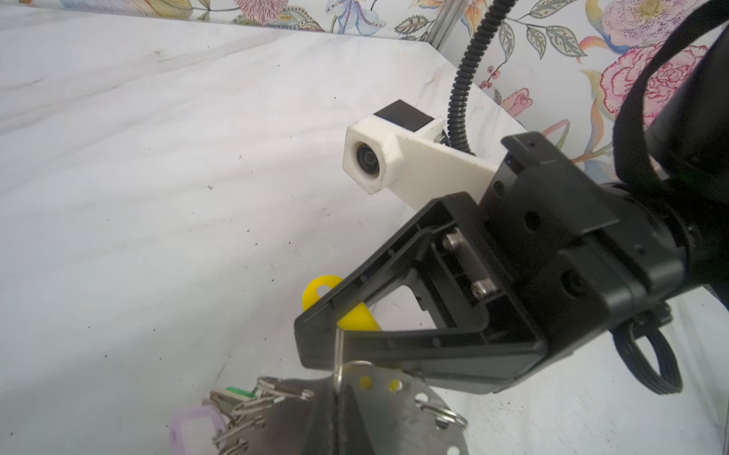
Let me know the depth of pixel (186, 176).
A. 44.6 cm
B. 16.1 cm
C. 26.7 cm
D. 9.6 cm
C
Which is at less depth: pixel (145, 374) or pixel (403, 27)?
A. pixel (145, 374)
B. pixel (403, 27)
A
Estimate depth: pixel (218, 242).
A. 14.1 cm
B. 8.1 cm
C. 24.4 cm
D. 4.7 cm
C
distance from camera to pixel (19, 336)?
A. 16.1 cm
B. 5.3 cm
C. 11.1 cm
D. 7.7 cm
A
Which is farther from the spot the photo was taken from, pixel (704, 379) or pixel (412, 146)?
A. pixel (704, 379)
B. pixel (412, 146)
A
